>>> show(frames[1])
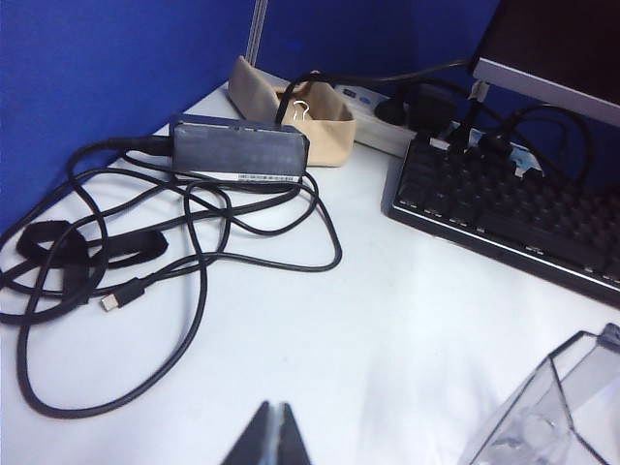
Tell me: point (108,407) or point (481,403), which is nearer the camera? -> Point (108,407)
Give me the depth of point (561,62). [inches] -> Roughly 14.0 inches
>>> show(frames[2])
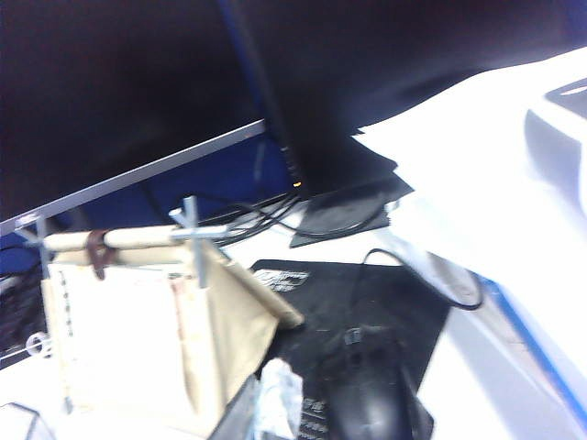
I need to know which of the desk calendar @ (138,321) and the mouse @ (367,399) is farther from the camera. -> The desk calendar
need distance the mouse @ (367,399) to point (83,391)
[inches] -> Roughly 10.2 inches
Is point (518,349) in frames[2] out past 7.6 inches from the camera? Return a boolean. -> True
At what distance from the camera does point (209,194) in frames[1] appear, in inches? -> Roughly 14.1 inches
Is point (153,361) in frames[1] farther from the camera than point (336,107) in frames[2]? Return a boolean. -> False
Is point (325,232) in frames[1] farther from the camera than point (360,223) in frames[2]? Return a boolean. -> False
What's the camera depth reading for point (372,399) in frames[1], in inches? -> Roughly 10.0 inches
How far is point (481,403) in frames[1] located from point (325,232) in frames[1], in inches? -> Roughly 6.7 inches
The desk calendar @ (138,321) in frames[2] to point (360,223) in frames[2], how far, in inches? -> Roughly 11.3 inches
